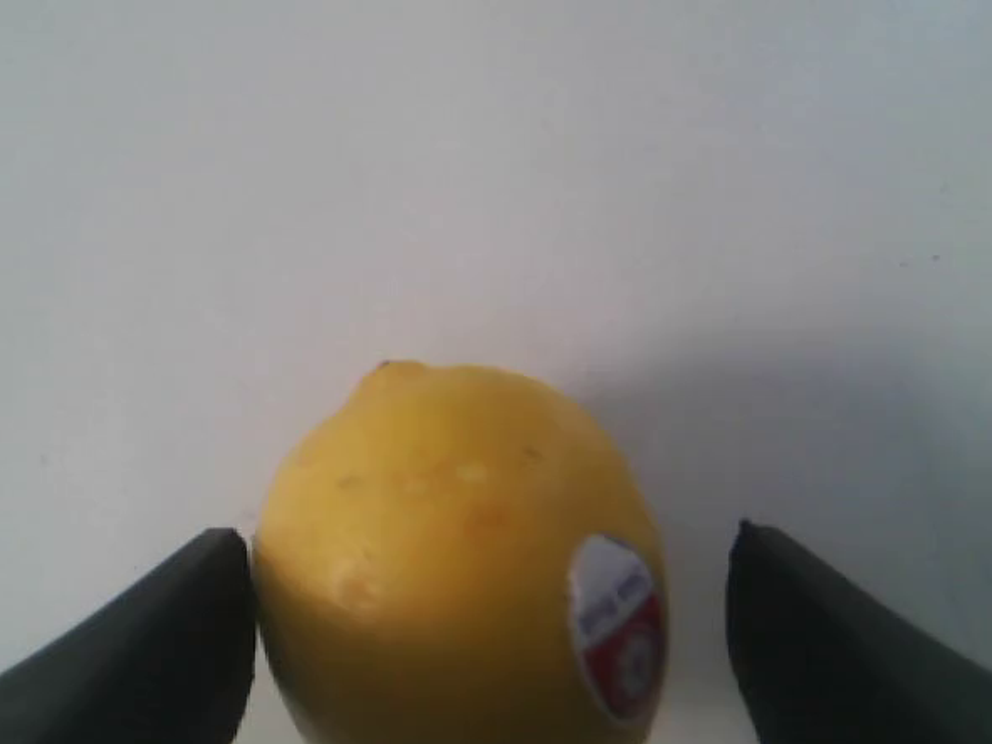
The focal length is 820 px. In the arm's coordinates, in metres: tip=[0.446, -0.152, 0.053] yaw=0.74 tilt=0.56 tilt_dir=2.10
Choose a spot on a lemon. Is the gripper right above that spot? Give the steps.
Lemon: at (450, 586)
Spot straight below the gripper: (493, 586)
Gap right in the image ≈ -0.009 m
Gap up in the image ≈ 0.002 m
Image right, in the arm's axes = (cos(yaw), sin(yaw)) = (cos(0.74), sin(0.74)) = (0.738, 0.674)
Image up, in the arm's axes = (-sin(yaw), cos(yaw)) = (-0.674, 0.738)
Move = gap right × image right + gap up × image up = -0.009 × (0.738, 0.674) + 0.002 × (-0.674, 0.738) = (-0.008, -0.005) m
Target = tip + move = (0.446, -0.152) + (-0.008, -0.005) = (0.438, -0.157) m
Distance to move = √((-0.008)² + (-0.005)²) = 0.009 m
Lined up (within 0.02 m)? 0.009 < 0.02, so yes
